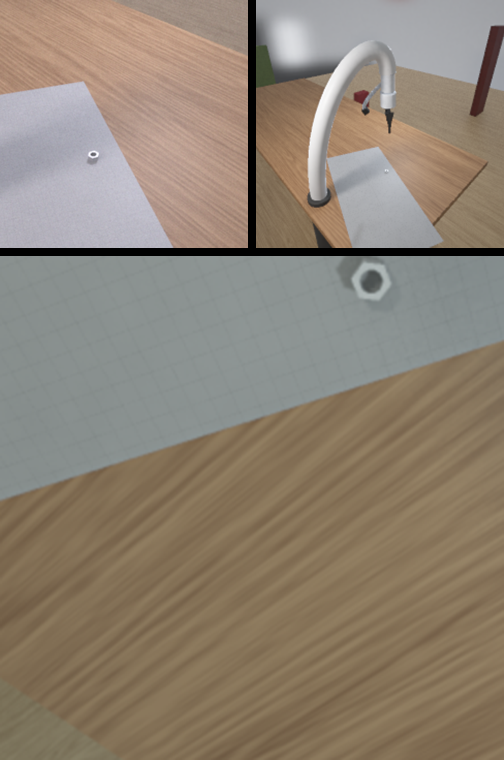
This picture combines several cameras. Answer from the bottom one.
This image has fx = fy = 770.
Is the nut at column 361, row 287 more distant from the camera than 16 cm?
Yes
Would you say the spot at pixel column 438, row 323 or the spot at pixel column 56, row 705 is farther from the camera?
spot at pixel column 56, row 705
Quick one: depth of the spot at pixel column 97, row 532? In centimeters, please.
38
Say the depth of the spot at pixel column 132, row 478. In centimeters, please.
36
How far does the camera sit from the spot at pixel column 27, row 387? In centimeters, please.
34
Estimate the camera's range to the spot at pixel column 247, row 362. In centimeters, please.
32
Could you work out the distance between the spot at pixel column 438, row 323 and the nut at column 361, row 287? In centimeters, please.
3
